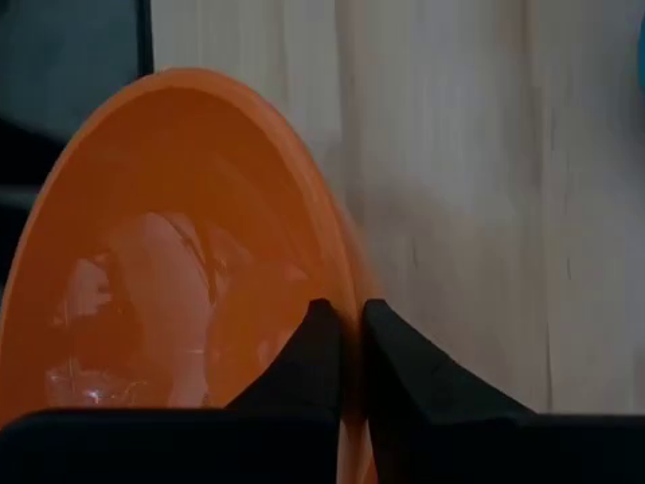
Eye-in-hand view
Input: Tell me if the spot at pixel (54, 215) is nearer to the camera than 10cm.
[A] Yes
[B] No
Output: B
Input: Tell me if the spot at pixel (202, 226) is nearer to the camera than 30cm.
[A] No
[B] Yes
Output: B
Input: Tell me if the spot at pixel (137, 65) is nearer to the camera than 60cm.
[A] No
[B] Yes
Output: B
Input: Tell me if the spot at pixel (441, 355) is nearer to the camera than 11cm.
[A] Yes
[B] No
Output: A
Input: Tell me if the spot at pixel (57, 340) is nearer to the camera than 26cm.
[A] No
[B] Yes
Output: B
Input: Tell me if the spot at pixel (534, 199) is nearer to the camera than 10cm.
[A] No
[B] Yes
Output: A
